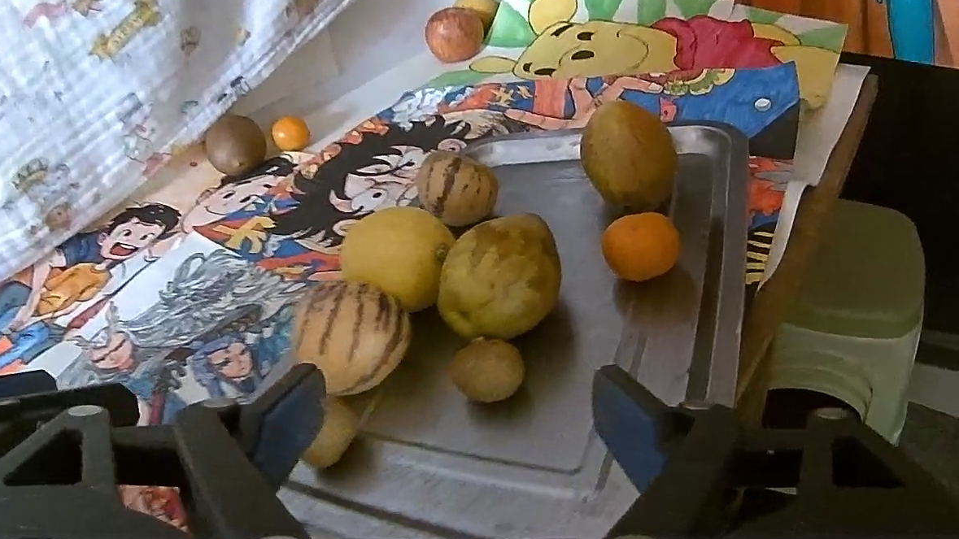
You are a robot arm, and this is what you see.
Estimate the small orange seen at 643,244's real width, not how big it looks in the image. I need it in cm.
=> 3.6 cm
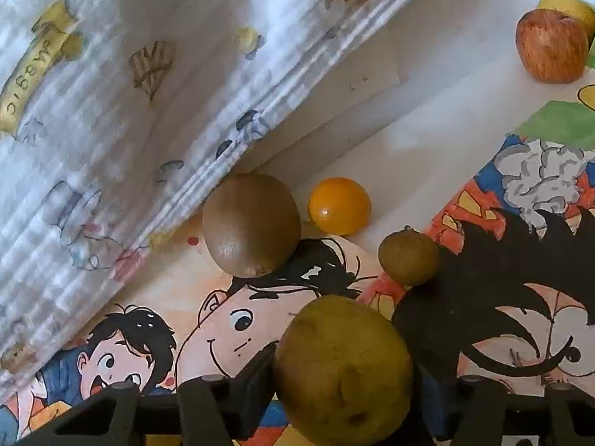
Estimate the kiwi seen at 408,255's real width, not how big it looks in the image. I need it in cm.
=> 2.8 cm
